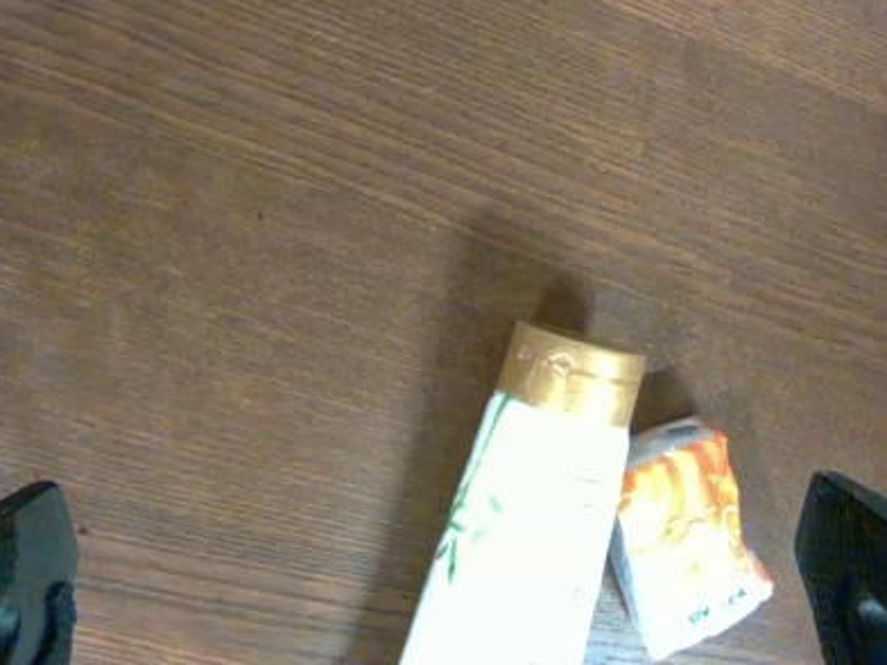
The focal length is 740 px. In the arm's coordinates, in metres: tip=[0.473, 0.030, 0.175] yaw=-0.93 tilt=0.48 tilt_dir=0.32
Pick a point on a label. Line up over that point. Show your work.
Label: at (512, 589)
Where the gripper would land: (359, 346)
Gap right in the picture ≈ 0.049 m
Gap up in the picture ≈ -0.076 m
Picture right, in the arm's axes = (cos(yaw), sin(yaw)) = (cos(-0.93), sin(-0.93)) = (0.598, -0.802)
Picture up, in the arm's axes = (-sin(yaw), cos(yaw)) = (0.802, 0.598)
Move = gap right × picture right + gap up × picture up = 0.049 × (0.598, -0.802) + (-0.076) × (0.802, 0.598) = (-0.032, -0.085) m
New position = tip + move = (0.473, 0.030) + (-0.032, -0.085) = (0.441, -0.055) m
Distance to move = √((-0.032)² + (-0.085)²) = 0.091 m
Already lined up (within 0.02 m)? 0.091 ≥ 0.02, so no
